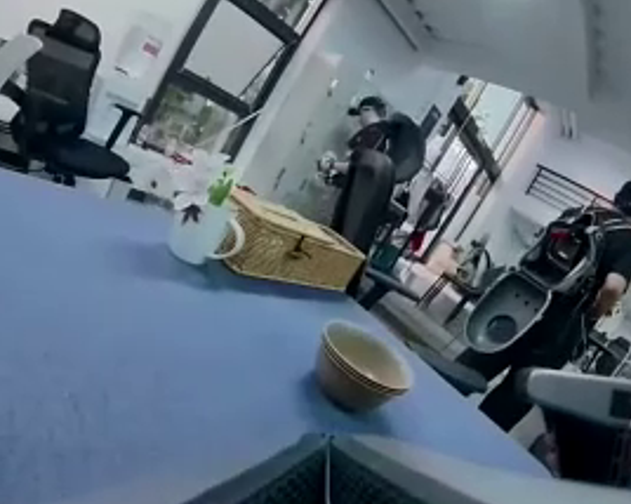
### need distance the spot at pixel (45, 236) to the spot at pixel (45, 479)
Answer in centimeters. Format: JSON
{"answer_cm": 28.8}

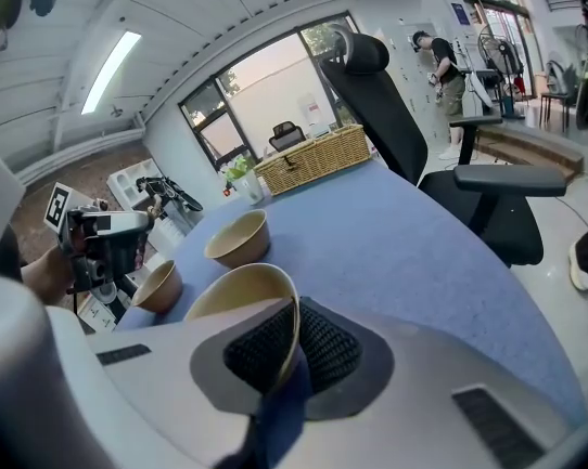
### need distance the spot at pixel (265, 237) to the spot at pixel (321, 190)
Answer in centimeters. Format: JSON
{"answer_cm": 19.2}

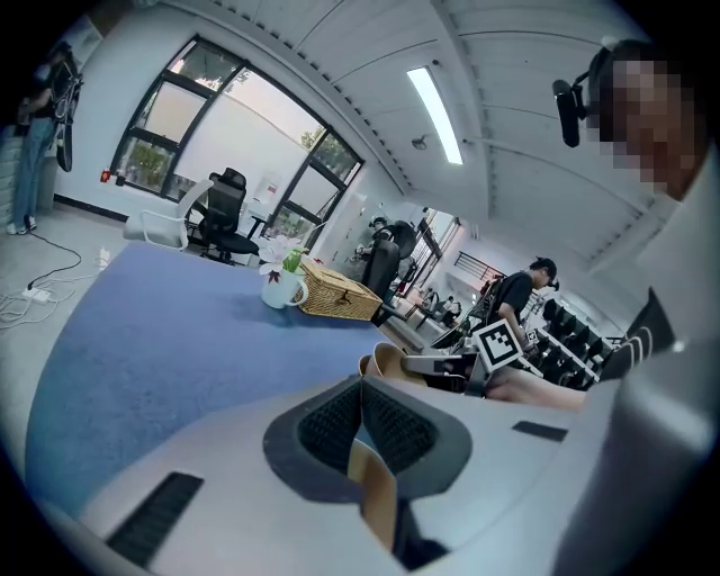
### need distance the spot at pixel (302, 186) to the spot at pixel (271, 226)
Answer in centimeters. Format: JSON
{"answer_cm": 88.0}

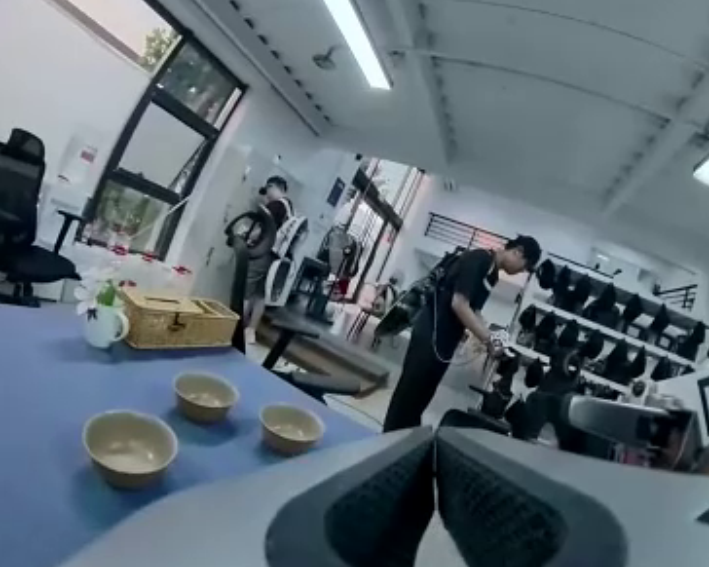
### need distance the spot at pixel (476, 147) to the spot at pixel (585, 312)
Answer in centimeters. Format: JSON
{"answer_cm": 210.3}

